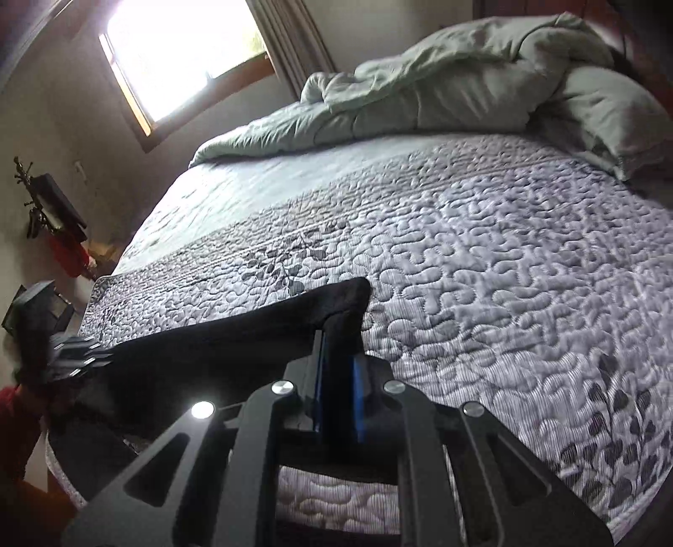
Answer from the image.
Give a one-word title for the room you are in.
Bedroom

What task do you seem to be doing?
You seem to be handling a black piece of cloth or clothing on the bed, perhaps to fold it or spread it out.

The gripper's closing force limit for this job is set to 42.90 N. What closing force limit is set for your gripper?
The closing force limit is set to 42.90 N.

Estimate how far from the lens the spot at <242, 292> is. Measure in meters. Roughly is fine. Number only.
0.37

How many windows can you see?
You can see one window.

